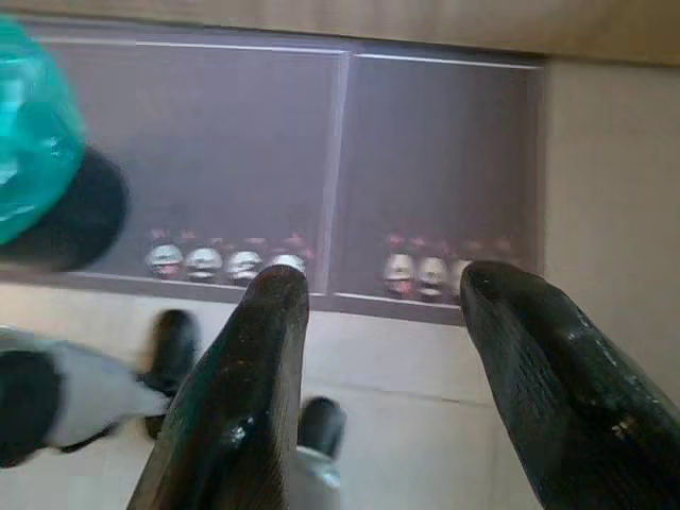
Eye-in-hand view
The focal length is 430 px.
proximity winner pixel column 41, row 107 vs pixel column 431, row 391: Pixel column 41, row 107.
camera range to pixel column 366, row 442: 61.3 cm.
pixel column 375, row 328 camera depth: 63.5 cm.
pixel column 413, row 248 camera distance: 64.8 cm.
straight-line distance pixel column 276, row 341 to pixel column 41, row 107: 49.5 cm.
